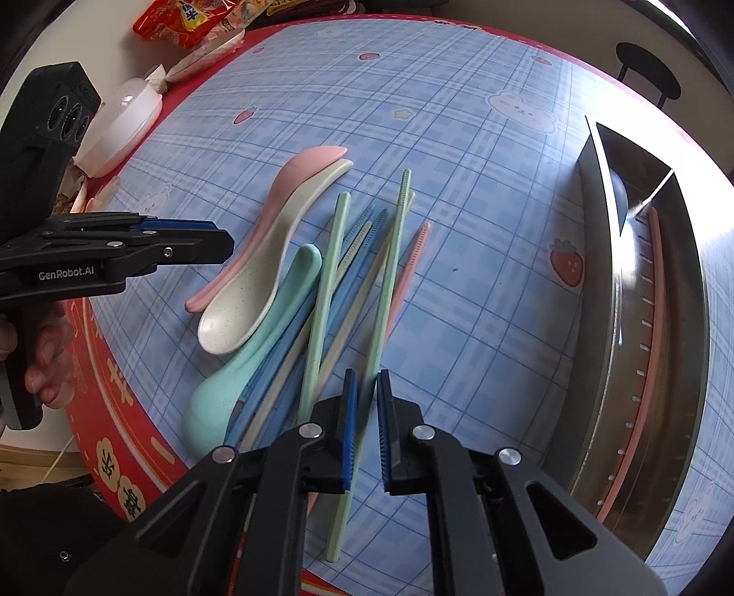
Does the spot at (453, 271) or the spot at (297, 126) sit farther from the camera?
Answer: I think the spot at (297, 126).
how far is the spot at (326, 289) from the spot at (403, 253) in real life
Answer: I'd say 4.7 centimeters.
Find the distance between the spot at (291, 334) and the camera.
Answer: 14.6 centimeters.
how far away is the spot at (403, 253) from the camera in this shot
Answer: It's roughly 15.3 centimeters from the lens.
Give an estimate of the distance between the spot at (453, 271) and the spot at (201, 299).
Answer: Roughly 14.8 centimeters in a straight line.
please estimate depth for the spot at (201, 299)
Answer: 15.2 centimeters, roughly.
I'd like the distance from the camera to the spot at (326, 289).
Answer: Roughly 14.1 centimeters from the viewpoint.
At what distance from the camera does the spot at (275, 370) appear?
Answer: Roughly 14.2 centimeters from the viewpoint.
